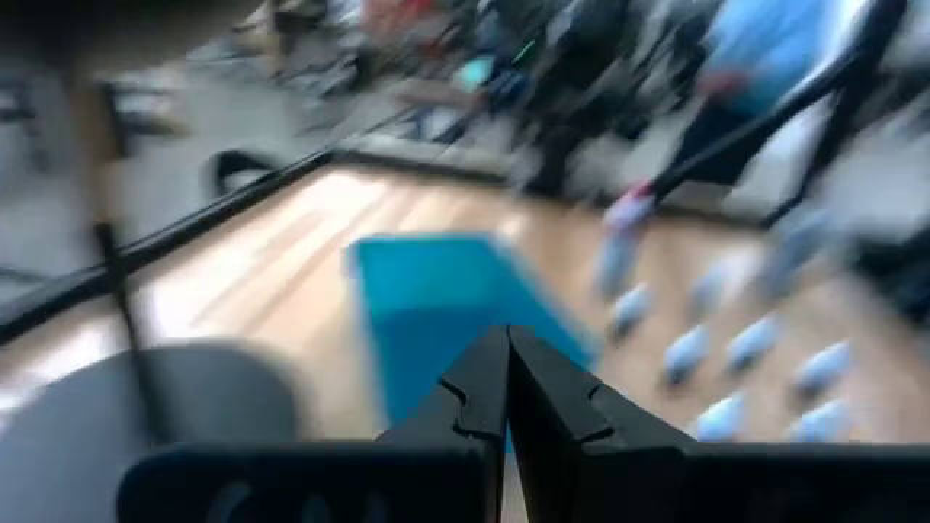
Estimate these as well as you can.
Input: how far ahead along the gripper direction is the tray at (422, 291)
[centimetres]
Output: Roughly 29 centimetres
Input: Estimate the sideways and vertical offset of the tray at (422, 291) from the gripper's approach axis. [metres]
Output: 0.05 metres to the left and 0.11 metres down
